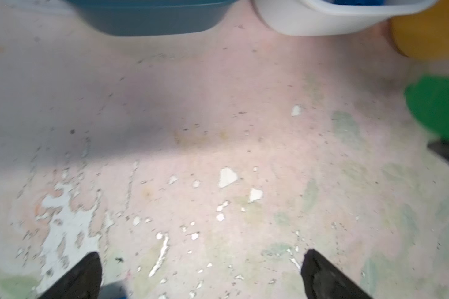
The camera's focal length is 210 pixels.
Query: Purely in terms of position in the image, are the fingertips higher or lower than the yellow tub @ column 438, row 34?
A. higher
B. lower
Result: B
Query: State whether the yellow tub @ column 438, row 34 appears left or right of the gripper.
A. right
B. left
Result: A
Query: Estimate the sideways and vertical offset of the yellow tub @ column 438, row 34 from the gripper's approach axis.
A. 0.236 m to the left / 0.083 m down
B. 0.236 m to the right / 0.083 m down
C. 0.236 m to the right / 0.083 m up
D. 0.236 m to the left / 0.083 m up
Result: C
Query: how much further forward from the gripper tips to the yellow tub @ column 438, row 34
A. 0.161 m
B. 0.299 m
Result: A
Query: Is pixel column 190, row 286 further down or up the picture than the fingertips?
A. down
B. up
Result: A
